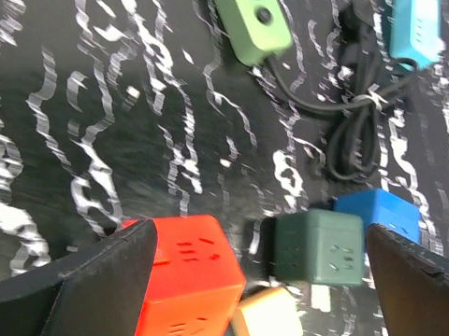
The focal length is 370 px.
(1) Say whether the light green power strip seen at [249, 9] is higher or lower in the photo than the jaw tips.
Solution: higher
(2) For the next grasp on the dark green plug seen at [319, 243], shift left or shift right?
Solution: right
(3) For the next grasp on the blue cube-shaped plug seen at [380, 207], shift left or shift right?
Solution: right
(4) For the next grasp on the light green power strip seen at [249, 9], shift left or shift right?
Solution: left
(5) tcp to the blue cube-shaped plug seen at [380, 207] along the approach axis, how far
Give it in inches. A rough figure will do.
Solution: approx. 4 inches
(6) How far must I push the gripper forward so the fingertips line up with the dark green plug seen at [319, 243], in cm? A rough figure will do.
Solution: approx. 6 centimetres
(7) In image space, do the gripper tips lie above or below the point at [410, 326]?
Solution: above
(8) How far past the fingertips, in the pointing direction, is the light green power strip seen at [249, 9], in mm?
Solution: approx. 238 millimetres
